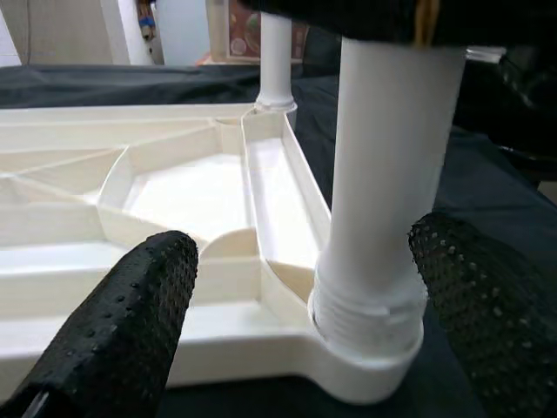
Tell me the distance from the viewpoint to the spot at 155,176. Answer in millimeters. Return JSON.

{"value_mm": 339}

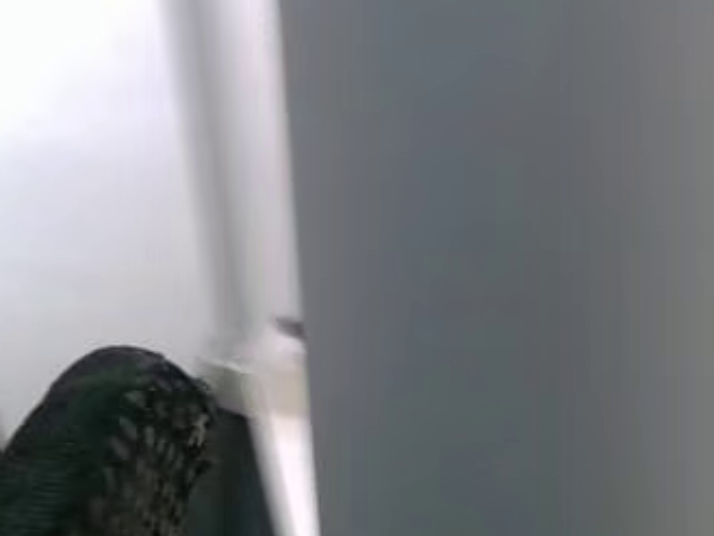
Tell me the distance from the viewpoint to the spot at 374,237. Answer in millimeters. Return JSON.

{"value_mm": 58}

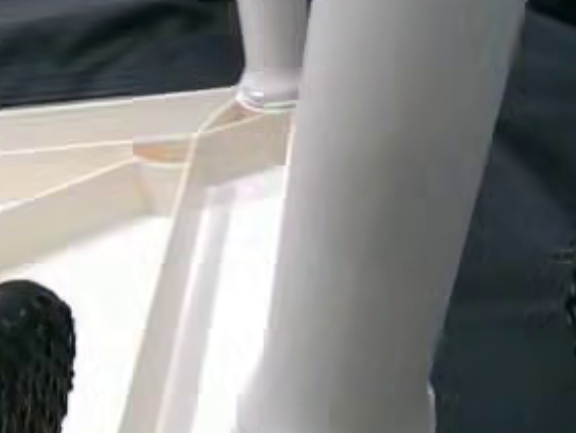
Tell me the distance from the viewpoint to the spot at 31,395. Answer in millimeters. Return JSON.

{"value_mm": 85}

